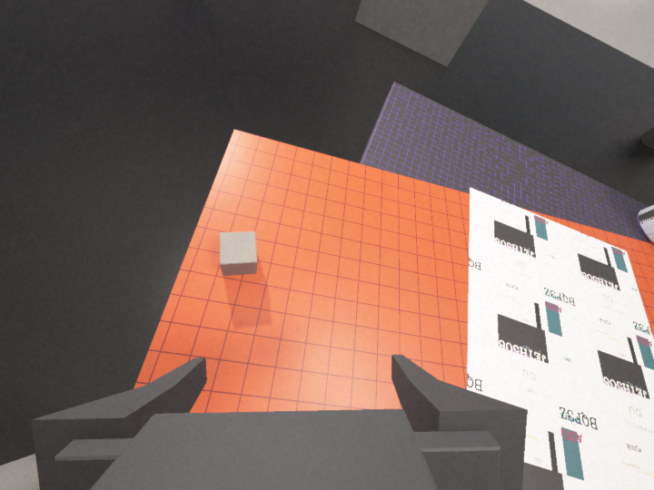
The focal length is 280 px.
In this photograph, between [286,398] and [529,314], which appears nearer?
[286,398]

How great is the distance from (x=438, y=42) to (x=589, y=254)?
2290 millimetres

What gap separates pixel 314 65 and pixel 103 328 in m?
1.729

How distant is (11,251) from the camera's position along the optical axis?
2.935 feet

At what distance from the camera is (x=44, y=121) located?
1115 mm

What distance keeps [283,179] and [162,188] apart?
108.1 centimetres

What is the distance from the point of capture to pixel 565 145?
203.3cm

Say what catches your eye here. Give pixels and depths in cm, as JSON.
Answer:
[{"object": "block", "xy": [238, 253], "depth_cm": 18.6}]

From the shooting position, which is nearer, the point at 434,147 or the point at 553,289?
the point at 553,289

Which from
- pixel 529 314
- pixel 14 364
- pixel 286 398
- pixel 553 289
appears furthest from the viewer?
pixel 14 364

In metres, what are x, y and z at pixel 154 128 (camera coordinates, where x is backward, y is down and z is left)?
(-1.229, -0.520, 0.767)

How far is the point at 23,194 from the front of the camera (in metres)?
0.977

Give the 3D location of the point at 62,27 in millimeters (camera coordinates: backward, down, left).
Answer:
(-1346, -1062, 1292)

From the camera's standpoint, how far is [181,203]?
1107 mm

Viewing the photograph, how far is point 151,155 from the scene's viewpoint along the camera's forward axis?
1167 mm

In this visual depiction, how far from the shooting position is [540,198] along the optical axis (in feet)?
1.094

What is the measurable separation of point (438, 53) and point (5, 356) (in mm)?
2761

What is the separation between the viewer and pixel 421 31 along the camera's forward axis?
1.968 m
